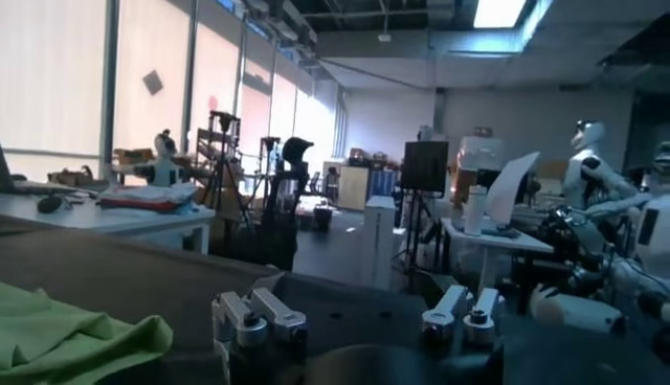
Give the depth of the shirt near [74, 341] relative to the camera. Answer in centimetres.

Roughly 36.0 centimetres.

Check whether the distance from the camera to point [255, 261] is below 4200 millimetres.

yes

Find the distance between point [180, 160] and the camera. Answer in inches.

That's 191.4 inches.

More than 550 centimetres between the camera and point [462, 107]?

yes

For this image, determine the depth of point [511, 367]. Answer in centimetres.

Around 42.0 centimetres.

